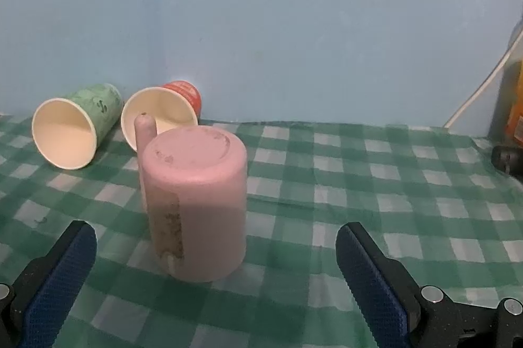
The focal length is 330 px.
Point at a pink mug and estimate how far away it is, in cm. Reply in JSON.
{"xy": [196, 206], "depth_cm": 18.7}
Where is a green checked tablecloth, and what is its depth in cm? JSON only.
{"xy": [336, 198], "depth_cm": 29.9}
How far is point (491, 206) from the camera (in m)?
0.257
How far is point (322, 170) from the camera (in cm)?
34.2
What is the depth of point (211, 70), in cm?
42.6
